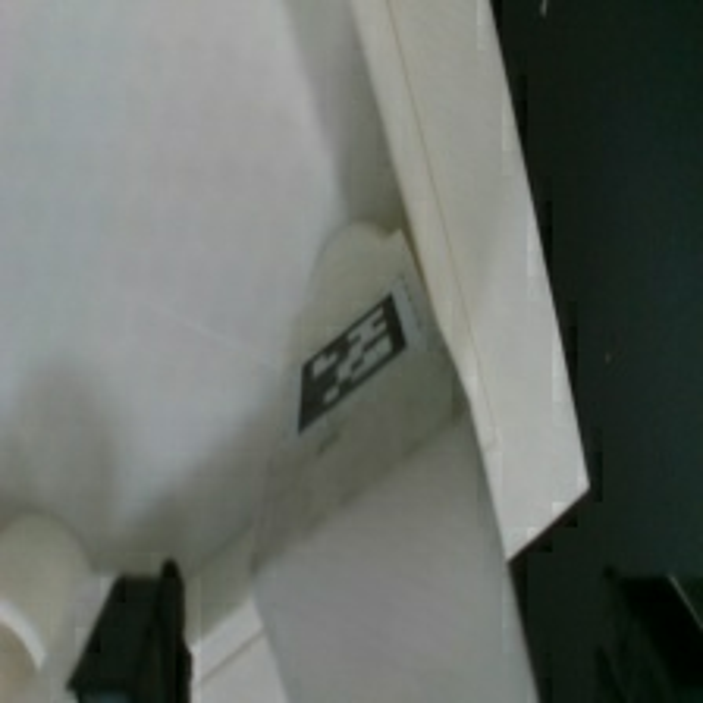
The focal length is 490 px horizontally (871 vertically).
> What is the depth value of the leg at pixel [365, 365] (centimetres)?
About 8.4 cm from the camera.
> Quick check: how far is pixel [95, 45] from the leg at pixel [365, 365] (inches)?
3.9 in or so.
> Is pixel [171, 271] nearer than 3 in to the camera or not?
No
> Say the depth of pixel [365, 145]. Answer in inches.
5.5 in from the camera.
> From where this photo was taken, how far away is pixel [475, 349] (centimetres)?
12.5 cm, roughly.
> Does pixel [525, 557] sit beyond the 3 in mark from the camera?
Yes
